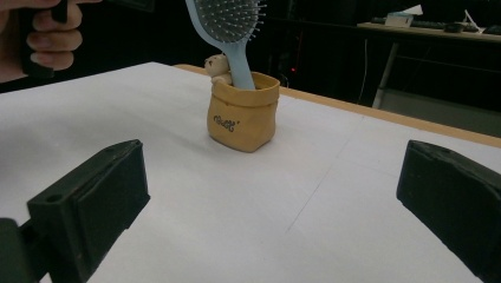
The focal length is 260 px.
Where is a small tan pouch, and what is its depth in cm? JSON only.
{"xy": [242, 109], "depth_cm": 27.2}
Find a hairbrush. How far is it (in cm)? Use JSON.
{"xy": [225, 19], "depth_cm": 23.9}
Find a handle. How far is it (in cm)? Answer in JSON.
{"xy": [33, 70], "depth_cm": 23.1}
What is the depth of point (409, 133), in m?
0.362
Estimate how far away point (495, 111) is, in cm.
131.2
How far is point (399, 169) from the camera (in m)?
0.283
